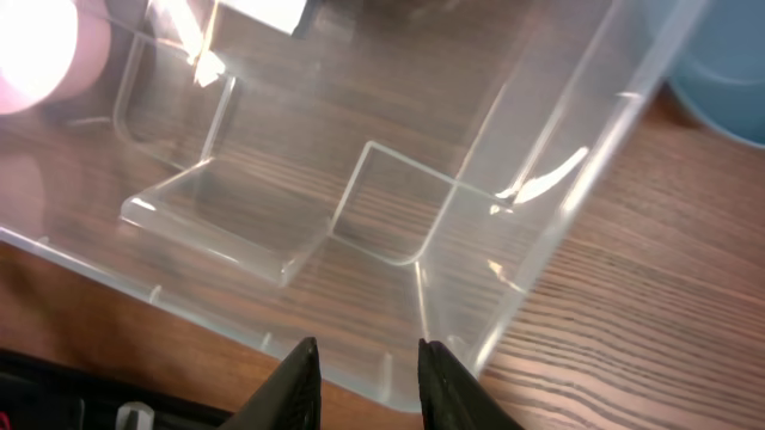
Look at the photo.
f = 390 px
alignment offset from the tool axis to the blue bowl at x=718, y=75 (centimeters; positive means right and down) = 22.6, -4.8
TCP approach offset of the blue bowl (centimeters) = 20.2
